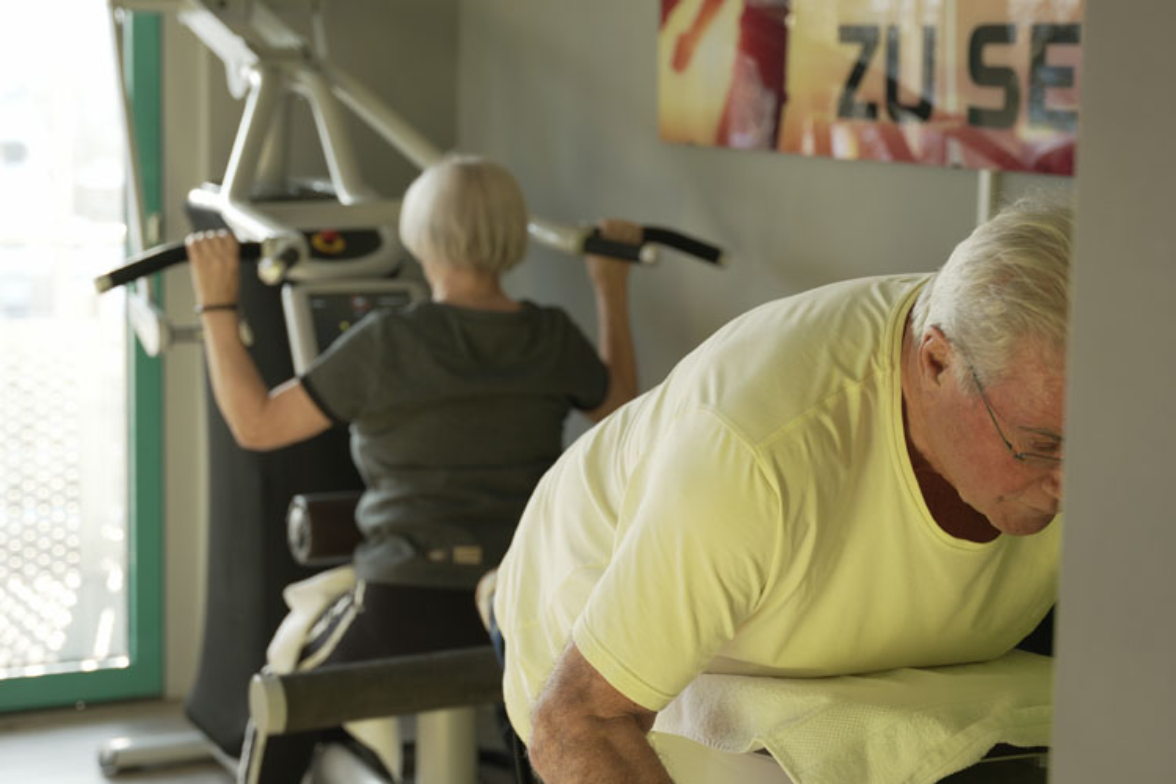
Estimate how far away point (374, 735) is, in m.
4.21
